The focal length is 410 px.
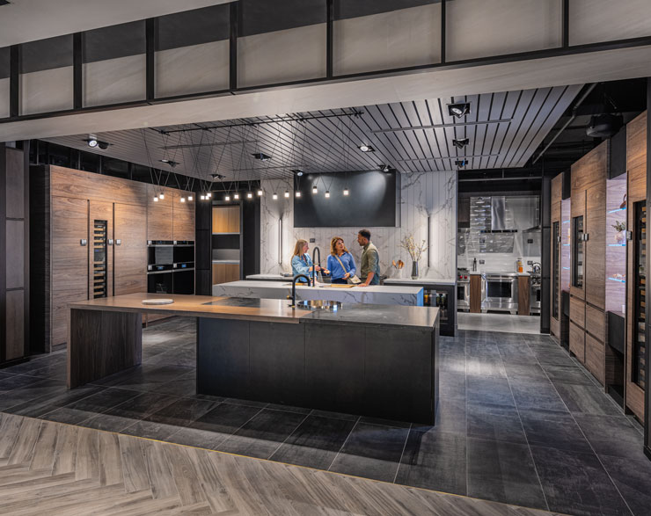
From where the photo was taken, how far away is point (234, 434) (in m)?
3.35

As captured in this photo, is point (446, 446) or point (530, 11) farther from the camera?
point (446, 446)

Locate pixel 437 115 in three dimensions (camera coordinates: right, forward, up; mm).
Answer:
(1292, 4715, 1642)

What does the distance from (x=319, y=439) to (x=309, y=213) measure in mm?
5724

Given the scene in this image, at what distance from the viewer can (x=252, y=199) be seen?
9.34 m

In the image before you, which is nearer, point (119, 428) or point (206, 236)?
point (119, 428)

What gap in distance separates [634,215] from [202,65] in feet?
12.7

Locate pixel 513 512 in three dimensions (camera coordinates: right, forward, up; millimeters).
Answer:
(1083, 2359, -1466)

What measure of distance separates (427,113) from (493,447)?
136 inches

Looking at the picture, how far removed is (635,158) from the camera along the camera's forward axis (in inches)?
141

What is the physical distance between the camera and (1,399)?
4.17m

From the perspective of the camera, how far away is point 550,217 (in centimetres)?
741

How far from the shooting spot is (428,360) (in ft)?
11.5

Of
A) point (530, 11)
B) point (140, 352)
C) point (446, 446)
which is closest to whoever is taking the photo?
point (530, 11)

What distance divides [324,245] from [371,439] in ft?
19.0

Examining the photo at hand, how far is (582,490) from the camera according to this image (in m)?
2.58

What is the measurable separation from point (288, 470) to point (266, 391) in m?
1.30

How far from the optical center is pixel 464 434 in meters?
3.37

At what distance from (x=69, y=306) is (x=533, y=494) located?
459 cm

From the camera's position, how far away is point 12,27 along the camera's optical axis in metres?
2.76

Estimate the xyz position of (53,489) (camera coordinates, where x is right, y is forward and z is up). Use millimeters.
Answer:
(-1746, 2625, -1484)

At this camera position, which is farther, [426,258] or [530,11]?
[426,258]

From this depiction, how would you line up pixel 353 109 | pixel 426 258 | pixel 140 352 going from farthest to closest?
pixel 426 258, pixel 140 352, pixel 353 109
